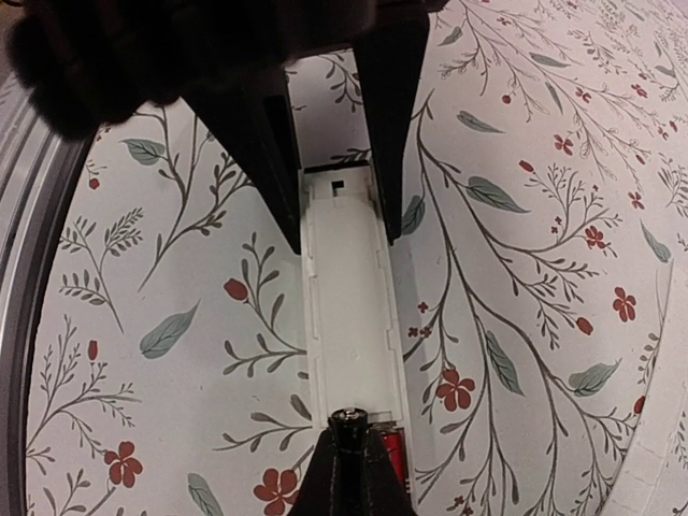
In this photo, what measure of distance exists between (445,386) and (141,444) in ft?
0.386

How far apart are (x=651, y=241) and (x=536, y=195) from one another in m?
0.078

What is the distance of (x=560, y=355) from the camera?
12.9 cm

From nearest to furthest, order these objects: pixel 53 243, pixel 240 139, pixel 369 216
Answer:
pixel 240 139 → pixel 369 216 → pixel 53 243

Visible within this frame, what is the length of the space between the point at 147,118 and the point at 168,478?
17.9 cm

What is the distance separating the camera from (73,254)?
142 mm

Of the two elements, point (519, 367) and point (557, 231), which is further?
point (557, 231)

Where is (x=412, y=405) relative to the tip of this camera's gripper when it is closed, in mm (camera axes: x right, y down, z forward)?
(23, 1, 29)

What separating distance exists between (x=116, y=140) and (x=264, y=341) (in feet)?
0.466

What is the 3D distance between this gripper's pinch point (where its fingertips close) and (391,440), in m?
0.014

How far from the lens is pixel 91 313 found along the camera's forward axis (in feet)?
0.433

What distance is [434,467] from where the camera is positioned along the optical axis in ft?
0.371

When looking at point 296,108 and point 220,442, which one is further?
point 296,108

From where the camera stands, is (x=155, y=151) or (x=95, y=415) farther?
(x=155, y=151)

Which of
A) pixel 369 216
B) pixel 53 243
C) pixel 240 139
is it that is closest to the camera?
pixel 240 139

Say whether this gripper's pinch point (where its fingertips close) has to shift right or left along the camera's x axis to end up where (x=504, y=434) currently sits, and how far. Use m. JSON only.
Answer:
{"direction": "right", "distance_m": 0.058}

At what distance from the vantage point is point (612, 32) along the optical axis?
0.795 feet

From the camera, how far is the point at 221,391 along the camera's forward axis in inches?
4.83

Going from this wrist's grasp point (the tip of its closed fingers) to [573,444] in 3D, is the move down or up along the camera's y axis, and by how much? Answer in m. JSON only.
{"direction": "down", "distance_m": 0.023}

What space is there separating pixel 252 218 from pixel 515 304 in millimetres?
115

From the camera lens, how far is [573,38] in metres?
0.226

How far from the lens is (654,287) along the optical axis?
0.141m

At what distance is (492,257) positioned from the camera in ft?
0.478

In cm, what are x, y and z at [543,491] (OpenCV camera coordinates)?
(7.6, 9.1, 10.7)

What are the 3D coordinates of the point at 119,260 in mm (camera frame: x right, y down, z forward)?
(-100, 2, 142)

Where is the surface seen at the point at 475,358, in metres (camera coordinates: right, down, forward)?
(0.049, 0.039, 0.129)

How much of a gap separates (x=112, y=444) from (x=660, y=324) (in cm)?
25.2
